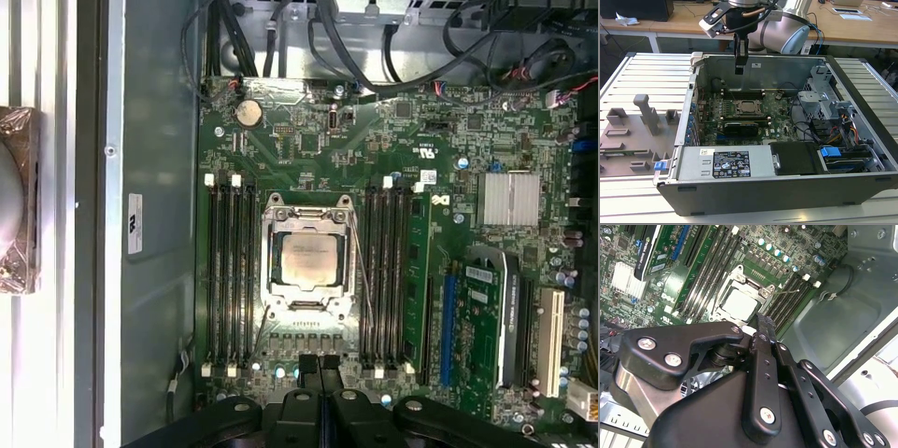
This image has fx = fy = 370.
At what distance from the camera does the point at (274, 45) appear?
0.307 m
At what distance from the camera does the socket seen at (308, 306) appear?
0.297 m
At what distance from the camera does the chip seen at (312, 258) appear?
0.291 m
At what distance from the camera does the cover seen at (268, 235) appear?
0.295 m
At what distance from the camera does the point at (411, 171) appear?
0.298 m
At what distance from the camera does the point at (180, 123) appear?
0.255 m
